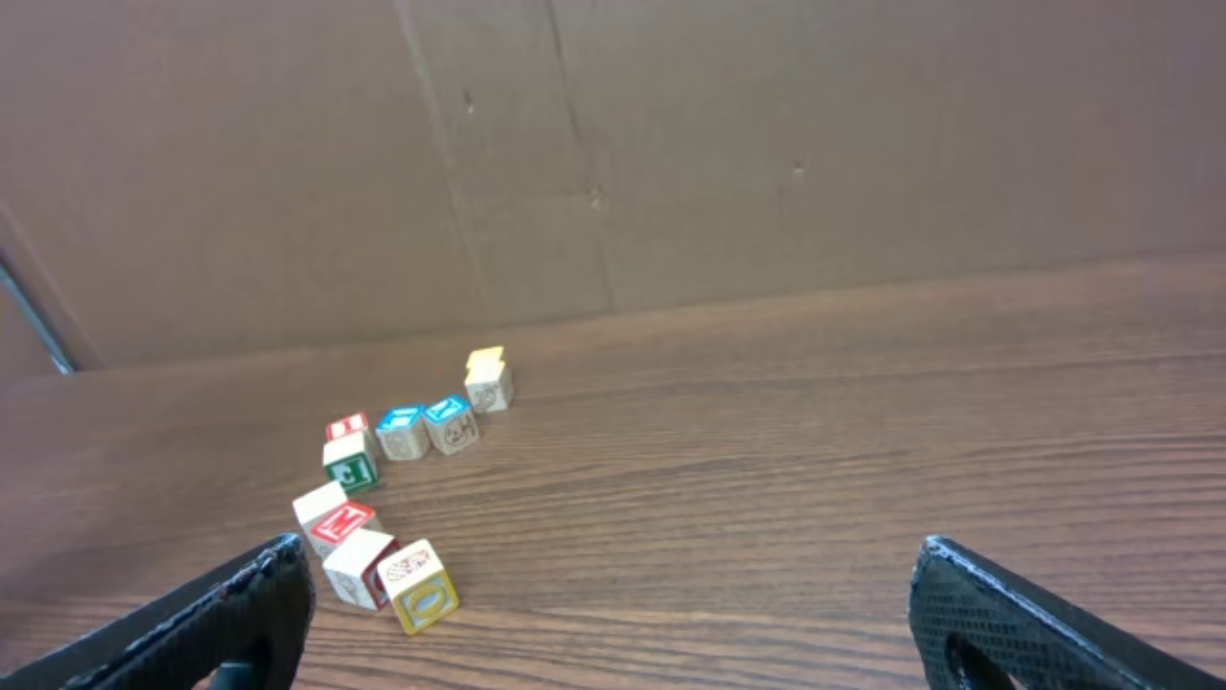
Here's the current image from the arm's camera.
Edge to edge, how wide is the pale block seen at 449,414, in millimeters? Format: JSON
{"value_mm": 35}
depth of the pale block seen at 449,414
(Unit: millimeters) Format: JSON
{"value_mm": 469}
